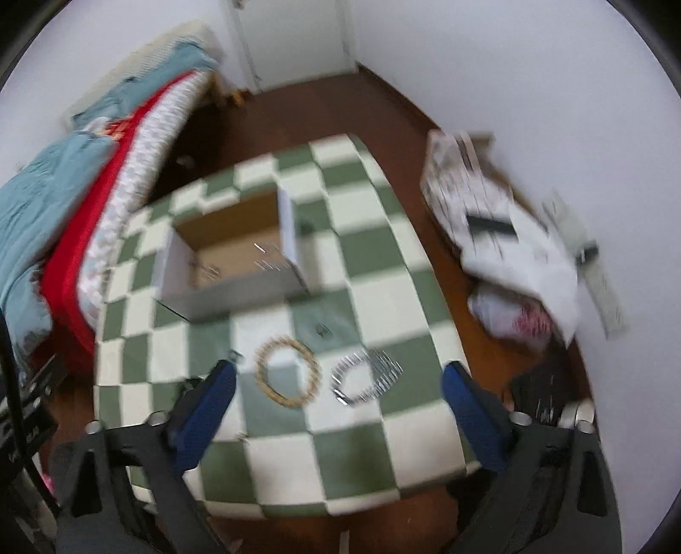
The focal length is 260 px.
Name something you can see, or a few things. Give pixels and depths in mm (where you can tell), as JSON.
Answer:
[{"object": "wooden bead bracelet", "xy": [287, 371]}, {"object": "silver chain bracelet", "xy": [366, 375]}, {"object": "open cardboard box", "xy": [238, 285], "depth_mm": 271}, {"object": "green-and-white checkered table", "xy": [374, 272], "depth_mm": 318}]

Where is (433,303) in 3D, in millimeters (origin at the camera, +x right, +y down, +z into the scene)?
(111, 16, 292)

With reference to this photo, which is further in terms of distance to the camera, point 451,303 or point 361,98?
point 361,98

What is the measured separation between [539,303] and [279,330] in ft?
1.837

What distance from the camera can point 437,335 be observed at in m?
0.275

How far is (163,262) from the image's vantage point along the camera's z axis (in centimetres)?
28.2

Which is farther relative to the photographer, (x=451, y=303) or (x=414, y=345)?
(x=451, y=303)

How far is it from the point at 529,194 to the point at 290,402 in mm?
871

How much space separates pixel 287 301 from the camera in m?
0.314

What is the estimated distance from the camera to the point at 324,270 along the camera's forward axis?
0.326 meters

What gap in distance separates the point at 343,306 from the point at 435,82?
1.213 metres

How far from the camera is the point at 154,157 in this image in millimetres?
637

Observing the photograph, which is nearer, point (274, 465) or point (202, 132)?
point (274, 465)

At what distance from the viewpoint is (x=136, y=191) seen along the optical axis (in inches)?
21.41

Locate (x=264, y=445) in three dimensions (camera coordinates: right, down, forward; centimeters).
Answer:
(-8.0, 16.9, 24.1)

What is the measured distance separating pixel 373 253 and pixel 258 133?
1.427 m

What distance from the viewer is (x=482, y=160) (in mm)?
698

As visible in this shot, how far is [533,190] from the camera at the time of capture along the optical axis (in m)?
0.612
